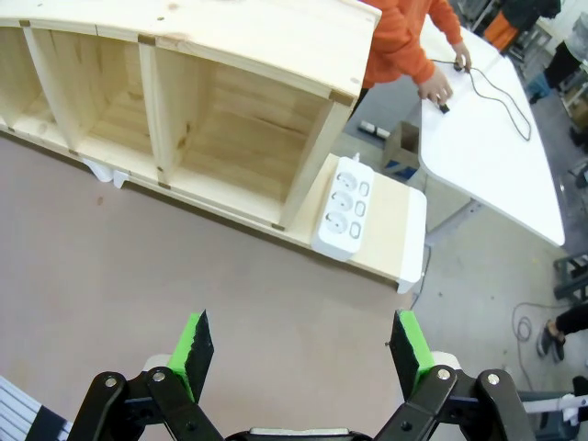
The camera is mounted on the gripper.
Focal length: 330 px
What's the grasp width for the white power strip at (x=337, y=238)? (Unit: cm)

6.9cm.

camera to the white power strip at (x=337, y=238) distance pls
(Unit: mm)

490mm.

